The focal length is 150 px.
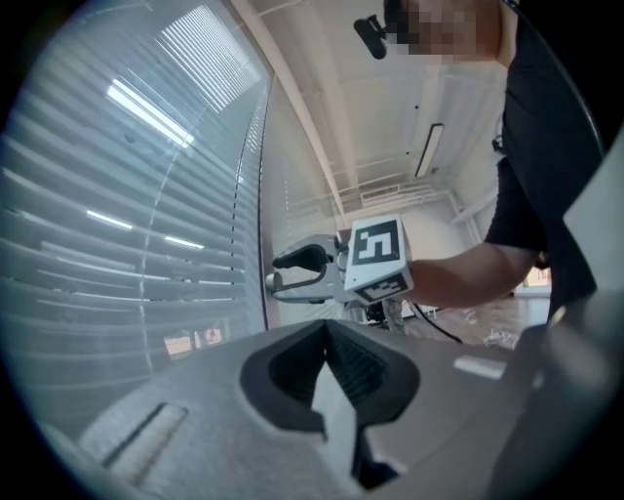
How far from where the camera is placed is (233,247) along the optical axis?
0.221 m

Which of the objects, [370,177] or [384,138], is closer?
[384,138]

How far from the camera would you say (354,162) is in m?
2.719

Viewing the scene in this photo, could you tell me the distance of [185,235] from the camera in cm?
14.7

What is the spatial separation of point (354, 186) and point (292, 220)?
333.9cm

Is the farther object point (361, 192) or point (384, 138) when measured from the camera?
point (361, 192)

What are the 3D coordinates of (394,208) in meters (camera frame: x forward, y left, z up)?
(3.306, -1.937, 0.957)

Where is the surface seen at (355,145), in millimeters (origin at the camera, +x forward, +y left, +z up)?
(2356, -736, 1872)

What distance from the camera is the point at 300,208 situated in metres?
0.617

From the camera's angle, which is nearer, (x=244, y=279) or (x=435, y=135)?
(x=244, y=279)

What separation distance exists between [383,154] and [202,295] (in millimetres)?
3435

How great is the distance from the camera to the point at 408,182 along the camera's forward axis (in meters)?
3.234

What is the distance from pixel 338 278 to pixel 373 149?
3176 mm

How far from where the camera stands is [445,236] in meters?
2.930

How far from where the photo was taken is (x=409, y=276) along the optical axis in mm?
123

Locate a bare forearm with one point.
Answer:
(468, 278)

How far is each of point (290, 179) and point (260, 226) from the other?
15.40 inches

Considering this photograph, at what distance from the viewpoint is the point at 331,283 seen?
181 mm
